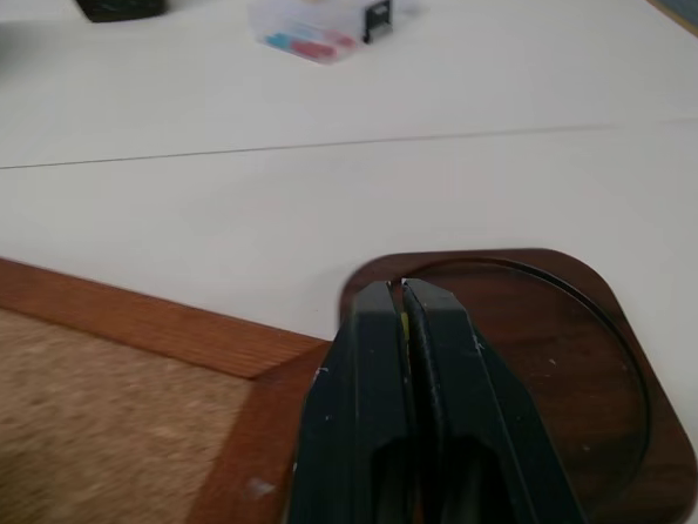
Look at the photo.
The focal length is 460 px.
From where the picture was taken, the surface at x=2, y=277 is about 0.164m away.
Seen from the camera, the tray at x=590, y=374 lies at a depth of 0.135m.
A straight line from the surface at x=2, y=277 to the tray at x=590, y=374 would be 0.200m long.
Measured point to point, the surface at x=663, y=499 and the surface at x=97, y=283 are 0.179m apart.
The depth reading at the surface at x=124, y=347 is 0.145m.
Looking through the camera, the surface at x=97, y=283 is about 0.161m away.
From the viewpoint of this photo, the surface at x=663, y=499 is 0.112m away.
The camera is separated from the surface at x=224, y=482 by 0.115m.
